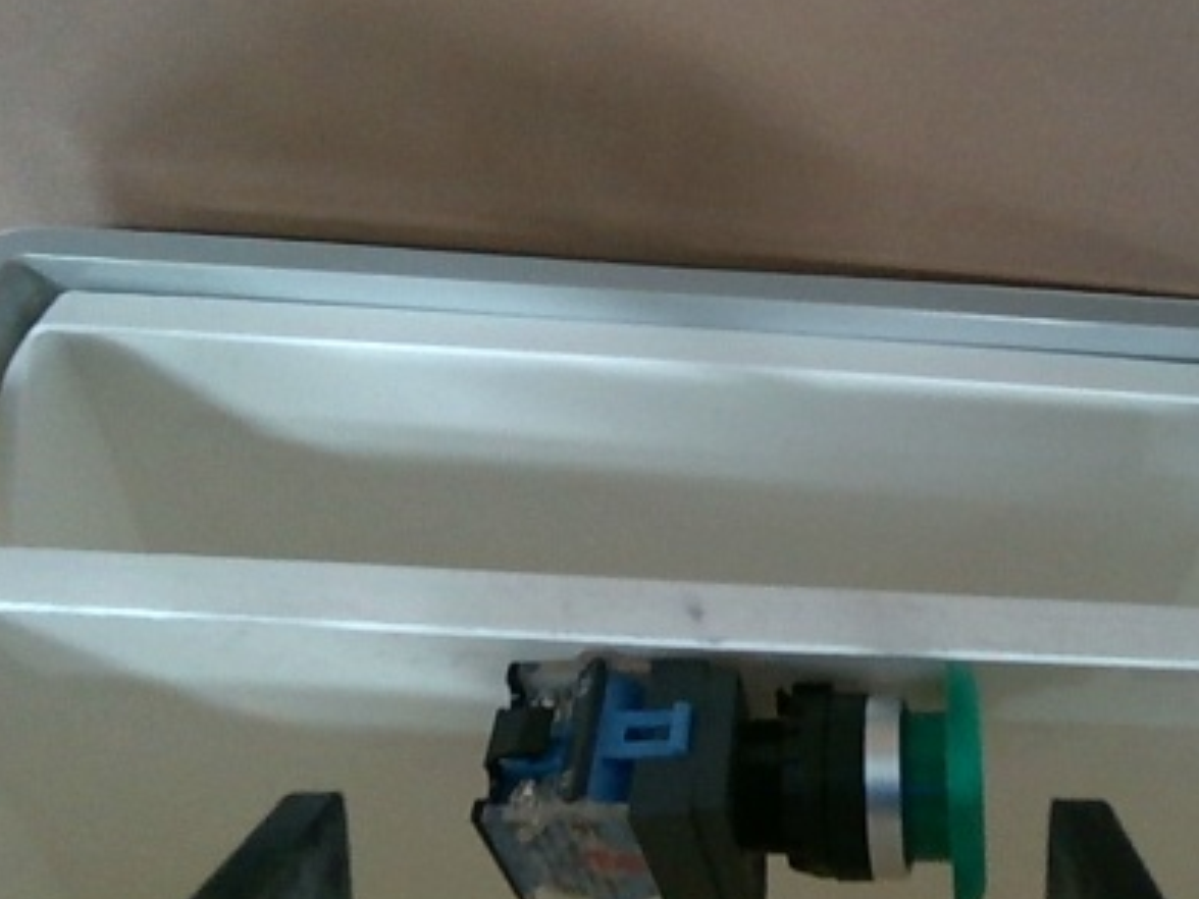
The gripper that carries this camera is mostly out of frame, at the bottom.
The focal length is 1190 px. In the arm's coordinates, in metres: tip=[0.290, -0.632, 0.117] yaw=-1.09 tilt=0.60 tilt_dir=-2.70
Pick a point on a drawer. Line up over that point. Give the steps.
Drawer: at (705, 435)
Going straight down, the gripper lands at: (710, 707)
Error right in the image ≈ -0.006 m
Error up in the image ≈ -0.007 m, ignoring height (the point only appears above the landing spot because of the viewpoint)
Image right, in the arm's axes = (cos(yaw), sin(yaw)) = (cos(-1.09), sin(-1.09)) = (0.462, -0.887)
Image up, in the arm's axes = (-sin(yaw), cos(yaw)) = (0.887, 0.462)
Move = error right × image right + error up × image up = -0.006 × (0.462, -0.887) + (-0.007) × (0.887, 0.462) = (-0.009, 0.002) m
Goal = tip + move = (0.290, -0.632) + (-0.009, 0.002) = (0.281, -0.630) m
Distance to move = √((-0.009)² + 0.002²) = 0.009 m
Lined up to begin with (within 0.02 m)? 0.009 < 0.02, so yes
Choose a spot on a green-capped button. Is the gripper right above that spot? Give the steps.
Green-capped button: at (735, 787)
Going straight down, the gripper lands at: (710, 707)
Error right in the image ≈ 0.003 m
Error up in the image ≈ -0.009 m
Image right, in the arm's axes = (cos(yaw), sin(yaw)) = (cos(-1.09), sin(-1.09)) = (0.462, -0.887)
Image up, in the arm's axes = (-sin(yaw), cos(yaw)) = (0.887, 0.462)
Move = error right × image right + error up × image up = 0.003 × (0.462, -0.887) + (-0.009) × (0.887, 0.462) = (-0.007, -0.007) m
Goal = tip + move = (0.290, -0.632) + (-0.007, -0.007) = (0.283, -0.639) m
Distance to move = √((-0.007)² + (-0.007)²) = 0.010 m
Lined up (within 0.02 m)? 0.010 < 0.02, so yes
